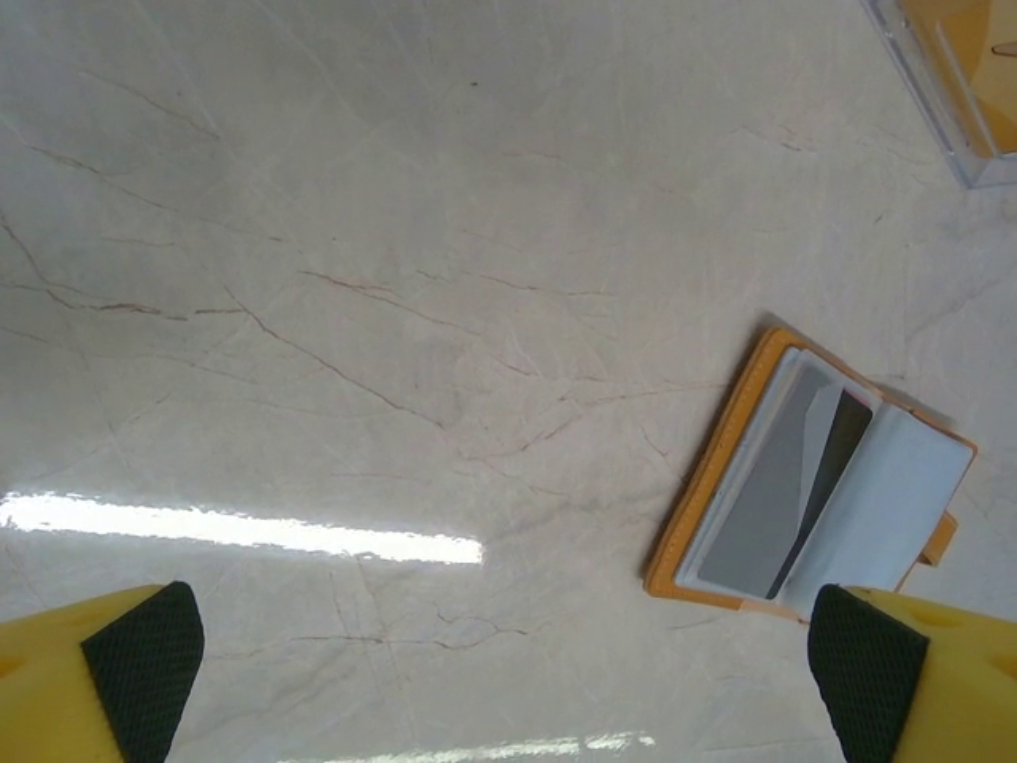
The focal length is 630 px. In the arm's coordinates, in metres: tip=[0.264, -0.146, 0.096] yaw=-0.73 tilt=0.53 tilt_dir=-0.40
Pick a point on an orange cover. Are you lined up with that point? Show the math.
Orange cover: pixel (760, 366)
Going straight down, the gripper lands at: (351, 442)
Gap right in the image: about 0.138 m
Gap up in the image: about 0.004 m
Image right, in the arm's axes = (cos(yaw), sin(yaw)) = (cos(-0.73), sin(-0.73)) = (0.745, -0.667)
Image up, in the arm's axes = (-sin(yaw), cos(yaw)) = (0.667, 0.745)
Move = gap right * image right + gap up * image up = 0.138 * (0.745, -0.667) + 0.004 * (0.667, 0.745) = (0.105, -0.089) m
Goal = tip + move = (0.264, -0.146) + (0.105, -0.089) = (0.369, -0.235) m
Length of the move = sqrt(0.105^2 + (-0.089)^2) = 0.138 m
Lined up (within 0.02 m)? 0.138 >= 0.02, so no
